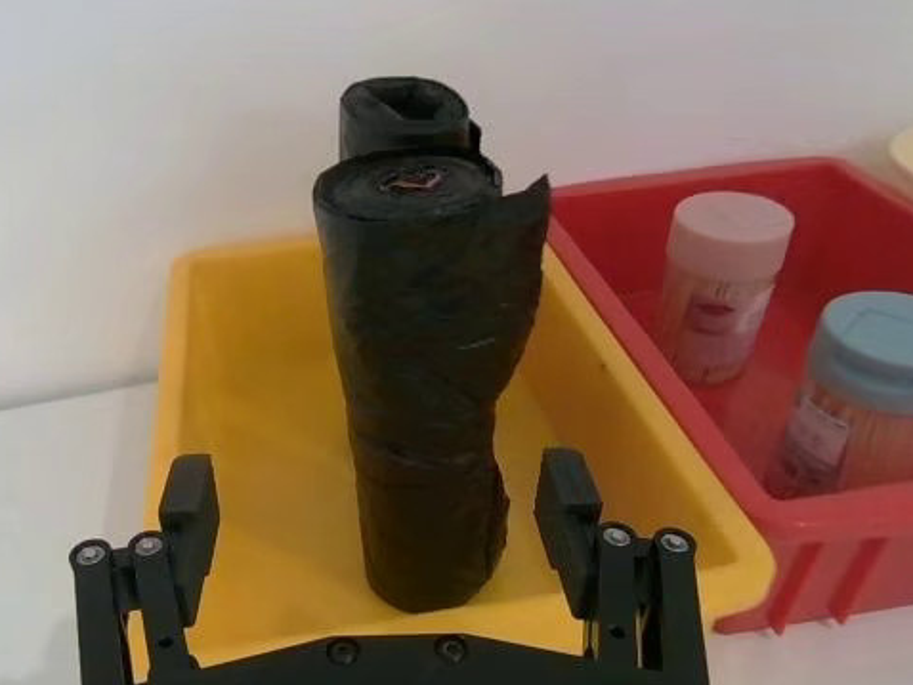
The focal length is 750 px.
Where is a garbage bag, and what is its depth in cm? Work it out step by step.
Pixel: (388, 113)
Edge pixels: (340, 119), (468, 112)
Apparent size = √((468 − 340)² + (119 − 112)²) = 128 px
Real size ≈ 4.2 cm
Distance = focal length × real size ÷ apparent size = 750 × 4.2 ÷ 128 = 24.6 cm
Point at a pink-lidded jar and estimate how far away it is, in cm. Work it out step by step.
Pixel: (728, 239)
Edge pixels: (666, 272), (769, 302)
Apparent size = √((769 − 666)² + (302 − 272)²) = 107 px
Real size ≈ 4.8 cm
Distance = focal length × real size ÷ apparent size = 750 × 4.8 ÷ 107 = 33.6 cm
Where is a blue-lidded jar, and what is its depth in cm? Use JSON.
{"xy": [885, 382], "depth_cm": 25.6}
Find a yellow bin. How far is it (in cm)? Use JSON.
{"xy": [249, 386], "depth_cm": 38.9}
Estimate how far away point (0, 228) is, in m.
0.334
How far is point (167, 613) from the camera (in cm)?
14.1
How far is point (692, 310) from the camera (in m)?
0.357
